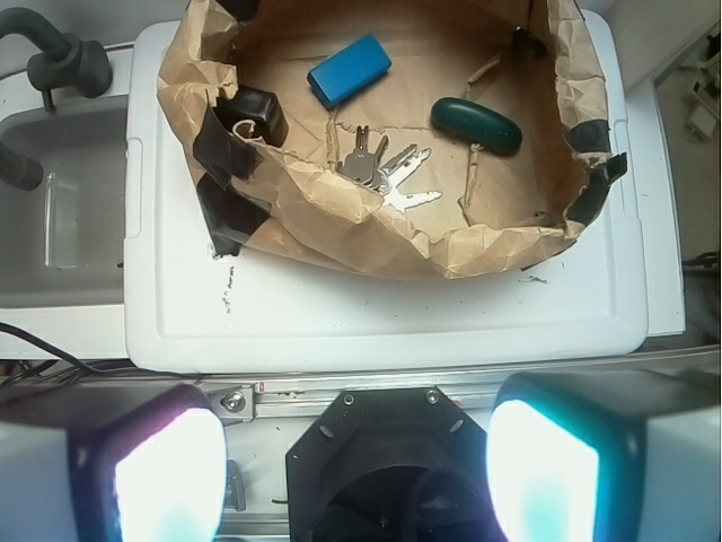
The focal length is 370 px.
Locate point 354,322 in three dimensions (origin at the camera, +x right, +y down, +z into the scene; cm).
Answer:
(0.9, 3.7, 30.1)

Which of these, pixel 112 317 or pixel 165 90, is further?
pixel 112 317

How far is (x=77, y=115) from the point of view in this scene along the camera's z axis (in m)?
0.35

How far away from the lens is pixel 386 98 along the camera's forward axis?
0.998 feet

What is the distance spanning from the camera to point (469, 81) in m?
0.30

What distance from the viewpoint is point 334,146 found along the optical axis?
302 millimetres

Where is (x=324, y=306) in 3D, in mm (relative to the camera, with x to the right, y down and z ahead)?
(-15, 24, 302)

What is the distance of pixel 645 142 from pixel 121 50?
1.645 feet

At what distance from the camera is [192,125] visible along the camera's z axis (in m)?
0.21

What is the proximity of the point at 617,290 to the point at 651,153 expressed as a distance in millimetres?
131

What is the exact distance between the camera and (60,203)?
35.0 centimetres

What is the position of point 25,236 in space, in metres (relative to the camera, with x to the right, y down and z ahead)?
(-0.317, -0.040, 0.347)

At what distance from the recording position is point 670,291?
30.1cm

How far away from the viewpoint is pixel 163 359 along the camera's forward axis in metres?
0.30

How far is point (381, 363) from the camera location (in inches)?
11.77

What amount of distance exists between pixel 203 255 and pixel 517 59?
30.8cm

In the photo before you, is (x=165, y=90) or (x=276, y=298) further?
(x=276, y=298)

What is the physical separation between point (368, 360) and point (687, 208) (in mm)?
328

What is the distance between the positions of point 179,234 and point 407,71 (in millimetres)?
233

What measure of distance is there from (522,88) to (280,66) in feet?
0.67
